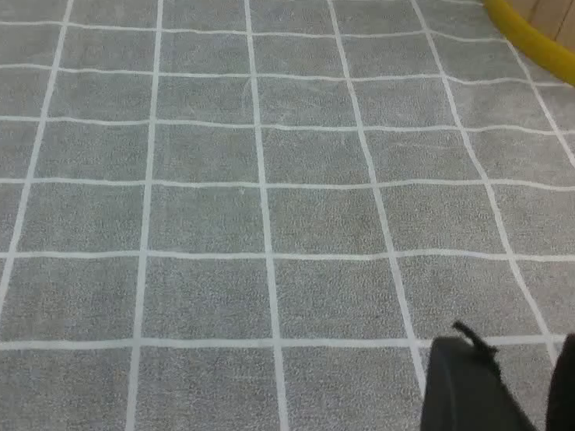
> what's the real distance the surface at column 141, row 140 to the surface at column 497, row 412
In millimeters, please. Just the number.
242
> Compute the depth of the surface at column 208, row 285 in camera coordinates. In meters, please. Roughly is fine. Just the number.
0.26
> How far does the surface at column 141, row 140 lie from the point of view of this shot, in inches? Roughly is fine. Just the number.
12
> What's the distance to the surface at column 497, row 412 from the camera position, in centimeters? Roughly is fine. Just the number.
9
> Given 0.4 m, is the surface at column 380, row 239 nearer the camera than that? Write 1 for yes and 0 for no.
1
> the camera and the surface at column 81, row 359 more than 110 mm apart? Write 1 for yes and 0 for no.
1
